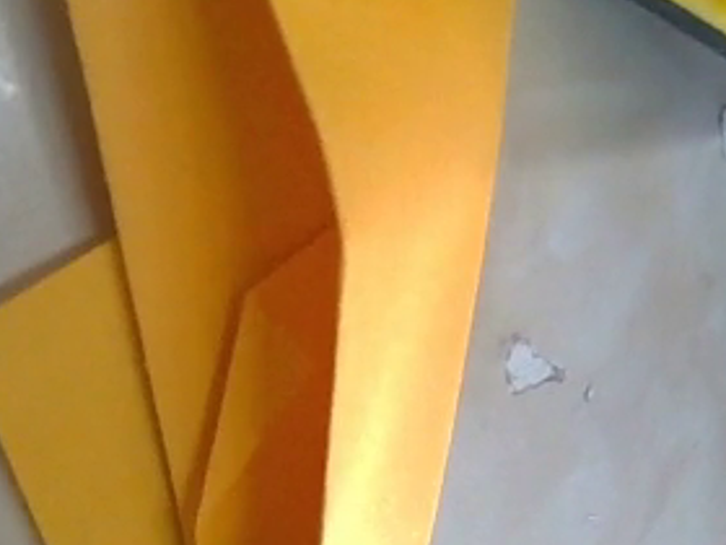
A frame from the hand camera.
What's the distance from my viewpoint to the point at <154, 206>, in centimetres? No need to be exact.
7

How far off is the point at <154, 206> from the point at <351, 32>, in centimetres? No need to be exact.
2

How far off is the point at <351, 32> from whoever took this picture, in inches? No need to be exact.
3

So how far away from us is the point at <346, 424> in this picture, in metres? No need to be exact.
0.08

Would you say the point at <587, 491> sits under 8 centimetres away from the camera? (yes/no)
No.

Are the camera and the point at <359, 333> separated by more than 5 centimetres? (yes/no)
Yes.

